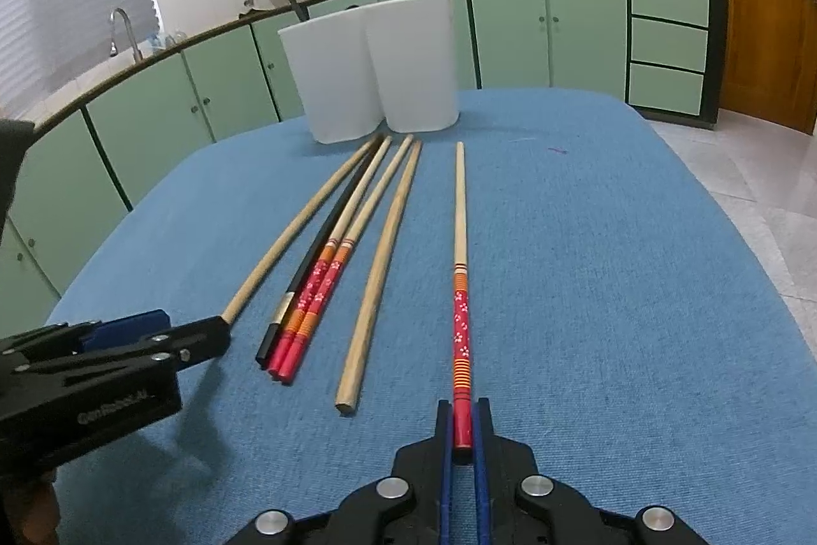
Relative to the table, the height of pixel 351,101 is 3.7 centimeters.
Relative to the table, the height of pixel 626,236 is 0.0 centimeters.
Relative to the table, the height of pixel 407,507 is 4.1 centimeters.
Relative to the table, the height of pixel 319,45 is 9.7 centimeters.
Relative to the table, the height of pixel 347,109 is 3.1 centimeters.
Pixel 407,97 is 3.4 centimeters above the table.
